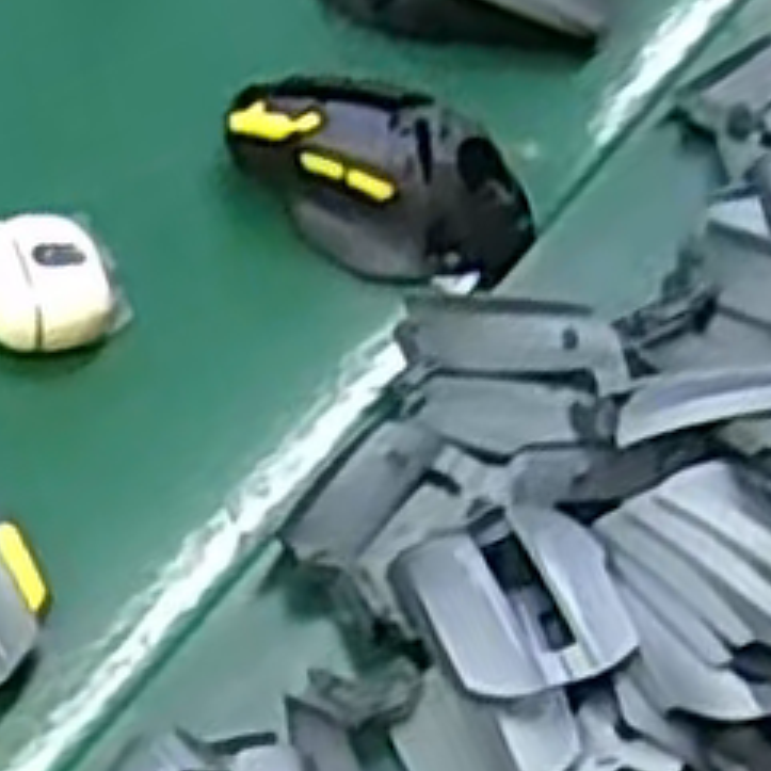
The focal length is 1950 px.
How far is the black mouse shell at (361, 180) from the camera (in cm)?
69.9
